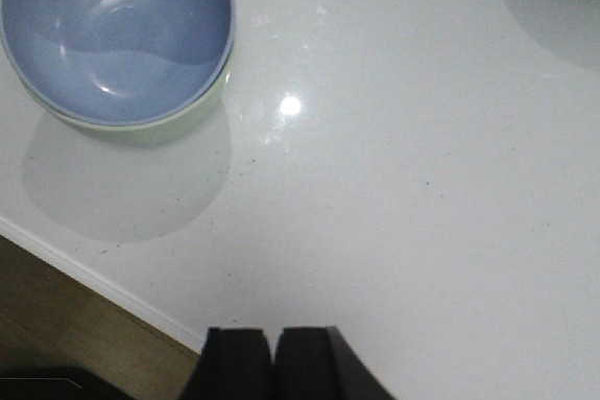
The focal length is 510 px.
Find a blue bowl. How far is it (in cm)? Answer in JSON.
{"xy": [115, 60], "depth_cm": 35.1}
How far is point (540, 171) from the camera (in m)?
0.35
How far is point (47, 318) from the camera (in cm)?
111.2
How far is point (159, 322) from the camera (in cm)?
31.2
